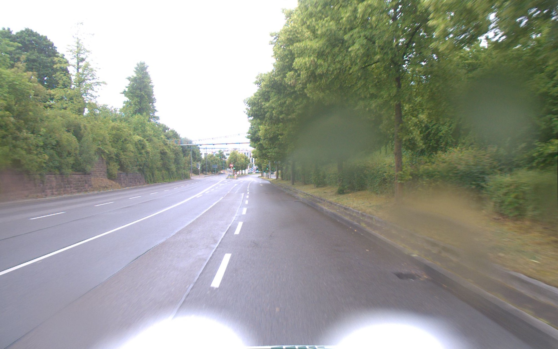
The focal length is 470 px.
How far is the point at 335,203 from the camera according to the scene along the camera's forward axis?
64.7 feet

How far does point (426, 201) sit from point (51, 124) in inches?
839

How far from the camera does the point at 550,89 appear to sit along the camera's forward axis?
1392 centimetres

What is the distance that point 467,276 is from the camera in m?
6.44

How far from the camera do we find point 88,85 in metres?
35.5

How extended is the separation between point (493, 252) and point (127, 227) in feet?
32.3

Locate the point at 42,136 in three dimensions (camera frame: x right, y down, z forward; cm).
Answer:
(-1282, -178, 2500)

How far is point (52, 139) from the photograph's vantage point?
26.9 m

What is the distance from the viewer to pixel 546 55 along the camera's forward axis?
5.56 metres

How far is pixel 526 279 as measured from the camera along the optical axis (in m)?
5.58

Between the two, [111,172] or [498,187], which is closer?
[498,187]

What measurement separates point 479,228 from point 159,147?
2185 inches

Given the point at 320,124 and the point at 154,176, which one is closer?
the point at 320,124

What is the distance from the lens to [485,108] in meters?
15.8

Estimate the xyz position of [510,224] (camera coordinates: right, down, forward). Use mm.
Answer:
(4253, 937, 8808)

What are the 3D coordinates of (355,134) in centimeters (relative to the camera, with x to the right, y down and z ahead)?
(391, -192, 2545)

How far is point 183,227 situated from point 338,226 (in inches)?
178

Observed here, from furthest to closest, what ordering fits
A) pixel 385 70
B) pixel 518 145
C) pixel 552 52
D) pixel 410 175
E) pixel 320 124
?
pixel 320 124
pixel 518 145
pixel 410 175
pixel 385 70
pixel 552 52

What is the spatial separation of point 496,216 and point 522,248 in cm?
314

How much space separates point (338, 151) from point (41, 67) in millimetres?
46633

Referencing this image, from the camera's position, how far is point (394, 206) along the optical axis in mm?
14285

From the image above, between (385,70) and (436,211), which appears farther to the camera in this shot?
(385,70)

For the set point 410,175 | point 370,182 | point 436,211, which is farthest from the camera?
point 370,182
